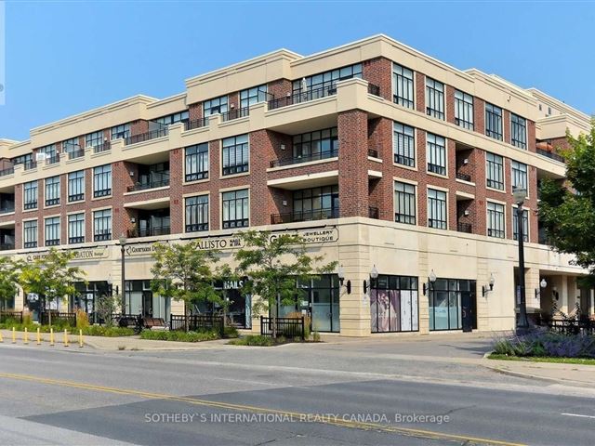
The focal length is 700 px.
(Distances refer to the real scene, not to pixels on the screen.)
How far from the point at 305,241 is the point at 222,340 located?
7.55 meters

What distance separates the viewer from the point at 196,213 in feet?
153

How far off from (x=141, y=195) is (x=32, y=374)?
3361 centimetres

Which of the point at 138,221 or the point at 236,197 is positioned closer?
the point at 236,197

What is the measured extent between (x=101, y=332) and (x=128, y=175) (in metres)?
17.5

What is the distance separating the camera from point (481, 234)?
47.0 metres

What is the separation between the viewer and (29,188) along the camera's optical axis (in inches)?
2434

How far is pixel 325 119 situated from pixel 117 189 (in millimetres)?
20018

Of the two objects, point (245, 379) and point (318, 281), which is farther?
point (318, 281)

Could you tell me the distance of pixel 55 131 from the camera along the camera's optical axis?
62750mm

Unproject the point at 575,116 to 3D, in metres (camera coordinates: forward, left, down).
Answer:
(66.69, -26.39, -10.12)

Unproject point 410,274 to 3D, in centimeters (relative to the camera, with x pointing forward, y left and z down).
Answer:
(4103, -661, 302)

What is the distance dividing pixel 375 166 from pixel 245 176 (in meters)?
8.63

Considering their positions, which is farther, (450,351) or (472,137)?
(472,137)

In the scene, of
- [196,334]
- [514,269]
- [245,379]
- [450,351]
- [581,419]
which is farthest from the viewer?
[514,269]

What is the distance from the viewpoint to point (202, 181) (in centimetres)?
4638

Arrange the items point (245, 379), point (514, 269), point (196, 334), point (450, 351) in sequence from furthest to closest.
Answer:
point (514, 269)
point (196, 334)
point (450, 351)
point (245, 379)

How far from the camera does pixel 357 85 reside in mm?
38062

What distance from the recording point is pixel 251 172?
43.0 m

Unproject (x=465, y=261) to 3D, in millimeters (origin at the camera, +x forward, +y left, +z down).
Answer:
(45406, -10864, 2498)

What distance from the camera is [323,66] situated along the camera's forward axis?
43.0 m

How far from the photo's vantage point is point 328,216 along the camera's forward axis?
40.4m

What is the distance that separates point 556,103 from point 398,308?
3397 cm
